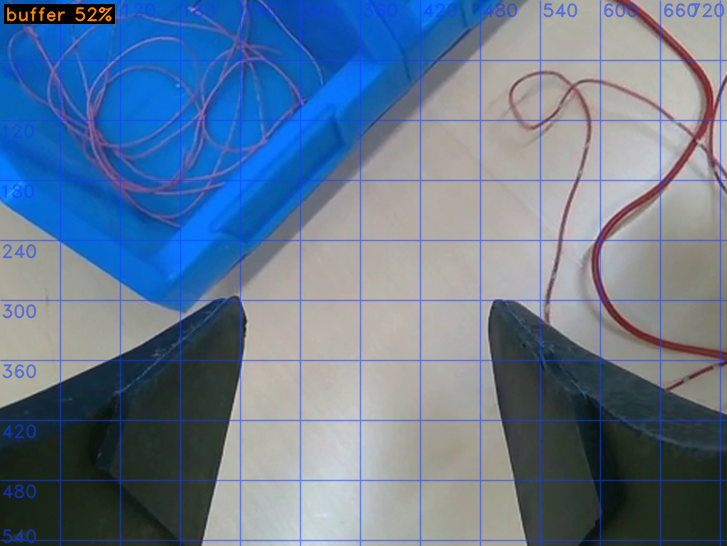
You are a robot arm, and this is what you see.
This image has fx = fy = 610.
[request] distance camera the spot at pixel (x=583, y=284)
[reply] 27.4 centimeters
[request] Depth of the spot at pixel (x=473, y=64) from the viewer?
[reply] 31.0 centimeters
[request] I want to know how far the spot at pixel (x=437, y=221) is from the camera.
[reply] 29.5 centimeters
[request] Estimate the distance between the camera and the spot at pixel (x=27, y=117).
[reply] 29.9 centimeters
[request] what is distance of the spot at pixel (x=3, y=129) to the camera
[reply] 24.5 centimeters
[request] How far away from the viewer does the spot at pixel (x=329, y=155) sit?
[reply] 28.1 centimeters
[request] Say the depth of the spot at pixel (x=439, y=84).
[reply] 31.2 centimeters
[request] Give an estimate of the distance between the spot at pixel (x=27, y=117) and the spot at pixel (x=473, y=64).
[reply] 22.5 centimeters
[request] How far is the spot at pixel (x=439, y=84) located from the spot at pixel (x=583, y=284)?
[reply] 12.6 centimeters
